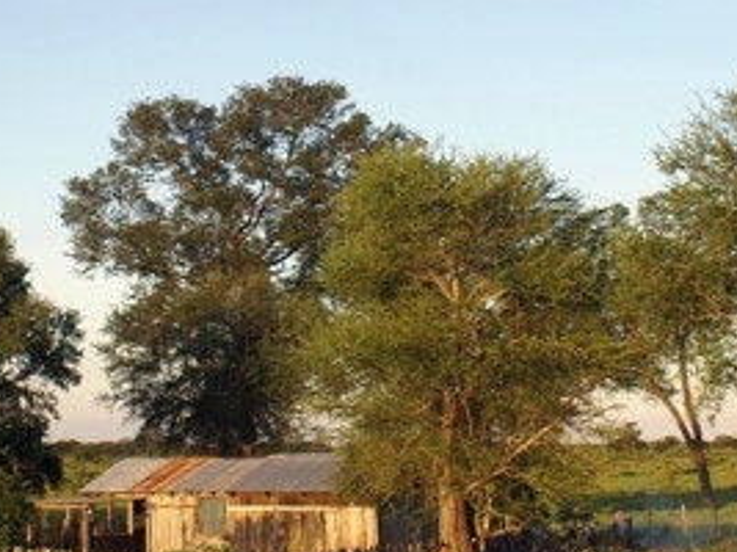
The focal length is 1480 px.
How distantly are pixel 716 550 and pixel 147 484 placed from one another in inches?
648

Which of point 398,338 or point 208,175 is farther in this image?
point 208,175

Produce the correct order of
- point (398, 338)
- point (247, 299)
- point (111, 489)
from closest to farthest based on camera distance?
point (398, 338) < point (111, 489) < point (247, 299)

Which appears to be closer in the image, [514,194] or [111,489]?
[514,194]

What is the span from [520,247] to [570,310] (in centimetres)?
164

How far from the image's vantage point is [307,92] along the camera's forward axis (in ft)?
178

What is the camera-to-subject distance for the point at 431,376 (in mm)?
28887

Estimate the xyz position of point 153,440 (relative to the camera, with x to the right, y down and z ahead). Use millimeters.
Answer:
(-7621, 5808, 52309)

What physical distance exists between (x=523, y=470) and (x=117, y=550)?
14.4m

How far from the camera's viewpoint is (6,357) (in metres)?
44.8

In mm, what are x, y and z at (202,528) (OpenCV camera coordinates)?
(-4418, 6729, 39484)

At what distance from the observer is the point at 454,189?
2991 centimetres

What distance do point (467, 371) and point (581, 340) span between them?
2389 millimetres

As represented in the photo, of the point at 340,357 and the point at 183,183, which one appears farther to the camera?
the point at 183,183

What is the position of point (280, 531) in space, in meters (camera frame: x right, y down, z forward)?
(-2.28, 6.57, 38.15)

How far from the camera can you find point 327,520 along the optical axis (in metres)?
37.4

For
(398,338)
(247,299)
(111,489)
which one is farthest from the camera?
(247,299)

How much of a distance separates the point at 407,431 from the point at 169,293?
2246 cm

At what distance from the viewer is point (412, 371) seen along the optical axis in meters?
29.0

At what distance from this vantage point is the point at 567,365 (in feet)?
96.4

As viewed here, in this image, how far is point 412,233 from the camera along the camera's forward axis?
29749 millimetres

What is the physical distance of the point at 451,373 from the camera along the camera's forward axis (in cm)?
2907

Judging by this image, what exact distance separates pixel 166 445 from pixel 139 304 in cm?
514
